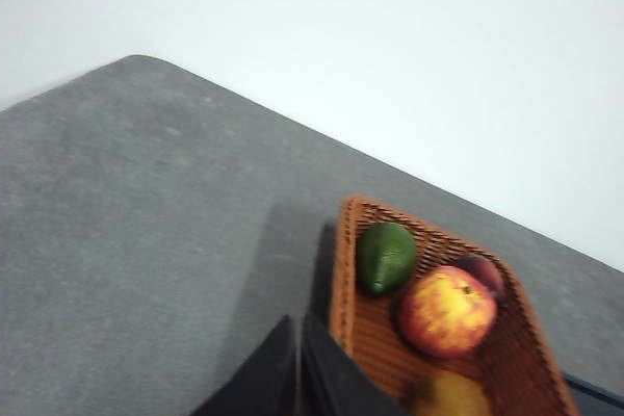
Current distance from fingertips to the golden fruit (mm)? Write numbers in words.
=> Two hundred twenty-two millimetres
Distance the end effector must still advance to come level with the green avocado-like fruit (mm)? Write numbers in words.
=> Two hundred sixty-nine millimetres
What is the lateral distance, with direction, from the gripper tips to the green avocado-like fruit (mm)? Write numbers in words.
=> Right seventy-five millimetres
